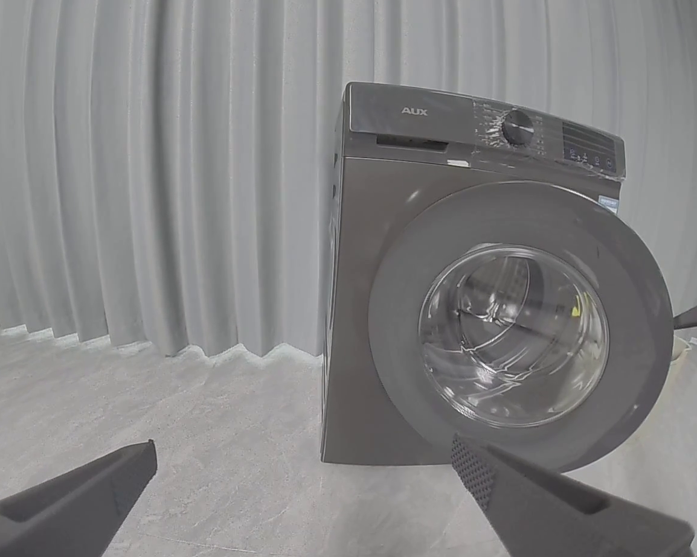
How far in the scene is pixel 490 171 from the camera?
51.6cm

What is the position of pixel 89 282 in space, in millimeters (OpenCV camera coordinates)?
(-1016, 8, 983)

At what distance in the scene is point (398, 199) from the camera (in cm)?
52.4

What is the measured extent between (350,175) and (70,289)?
1.200 m

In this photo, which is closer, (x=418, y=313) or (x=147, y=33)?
(x=418, y=313)

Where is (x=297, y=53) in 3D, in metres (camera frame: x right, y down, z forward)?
(-0.139, -0.721, 0.865)

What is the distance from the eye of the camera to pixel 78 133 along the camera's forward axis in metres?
0.807

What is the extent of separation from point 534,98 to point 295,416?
1.353 metres

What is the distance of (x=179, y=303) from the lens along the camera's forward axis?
1077mm

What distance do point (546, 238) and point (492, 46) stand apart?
0.769 meters

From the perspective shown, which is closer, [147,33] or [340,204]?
[340,204]

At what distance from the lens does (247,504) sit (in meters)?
0.578

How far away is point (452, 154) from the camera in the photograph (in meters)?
0.502

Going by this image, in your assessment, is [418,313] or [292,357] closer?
[418,313]

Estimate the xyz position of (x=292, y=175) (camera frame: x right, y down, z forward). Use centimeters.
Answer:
(-17.8, -33.7, 98.8)

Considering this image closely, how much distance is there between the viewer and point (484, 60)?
90.8 centimetres

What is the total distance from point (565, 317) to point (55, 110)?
1665mm

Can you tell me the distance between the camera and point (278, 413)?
886mm

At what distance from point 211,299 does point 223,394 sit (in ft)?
1.148

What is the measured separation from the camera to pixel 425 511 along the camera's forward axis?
619 millimetres

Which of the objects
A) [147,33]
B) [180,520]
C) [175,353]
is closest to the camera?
[180,520]

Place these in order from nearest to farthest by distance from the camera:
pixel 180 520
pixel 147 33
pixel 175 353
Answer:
pixel 180 520 → pixel 147 33 → pixel 175 353

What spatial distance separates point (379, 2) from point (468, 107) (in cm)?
67.5
